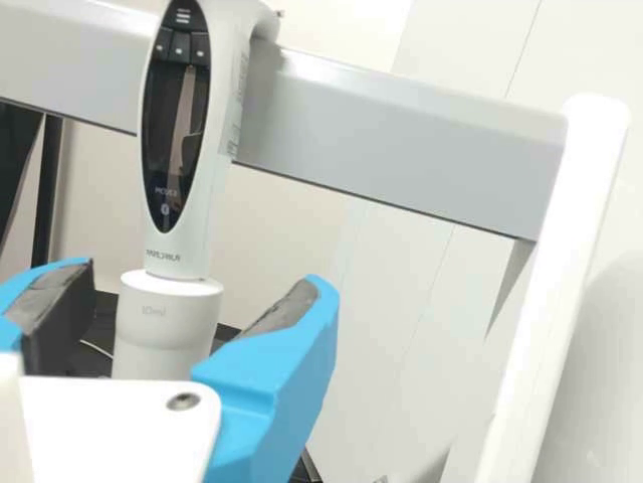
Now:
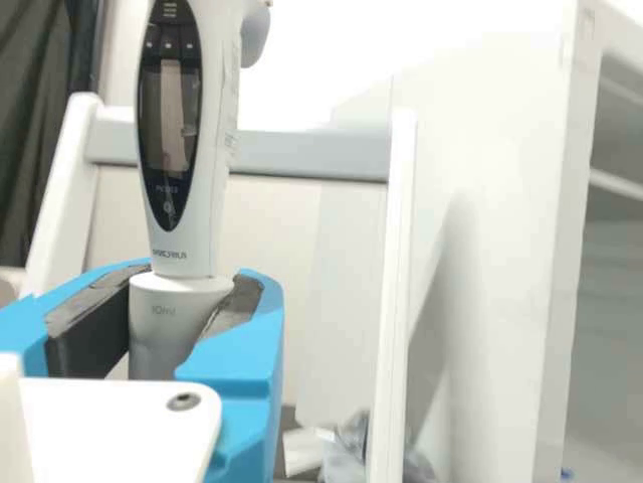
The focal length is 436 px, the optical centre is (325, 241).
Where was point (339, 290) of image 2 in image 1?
[375, 286]
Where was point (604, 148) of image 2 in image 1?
out of view
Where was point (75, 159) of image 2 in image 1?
out of view
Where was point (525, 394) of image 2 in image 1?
out of view
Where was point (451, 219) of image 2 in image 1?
[610, 290]
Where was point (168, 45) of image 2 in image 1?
moved
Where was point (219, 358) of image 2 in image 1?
on the gripper
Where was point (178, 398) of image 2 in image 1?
on the gripper
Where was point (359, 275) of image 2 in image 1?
[410, 285]
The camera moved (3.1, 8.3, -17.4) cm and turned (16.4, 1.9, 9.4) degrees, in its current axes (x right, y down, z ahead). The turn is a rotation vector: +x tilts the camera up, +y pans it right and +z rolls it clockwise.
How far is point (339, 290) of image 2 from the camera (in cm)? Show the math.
In image 1: (375, 286)
Lens distortion: small
With the camera's turn undone = (375, 286) rotated by (-16.4, -1.9, -9.4) degrees = (381, 410)
Shift in y = 410 - 290 = 120 px
Pixels from centre = 410 - 241 = 169 px
Depth = (focal length × move down - pixels from centre × move ahead) / shift = (436 × 8.3 - 169 × (-17.4)) / 120 = (3618.8 - (-2940.6)) / 120 = 6559.4 / 120 = 54.7 cm
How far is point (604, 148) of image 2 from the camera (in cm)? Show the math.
In image 1: out of view, so can't triangulate
Depth by eye ≈ 53.5 cm
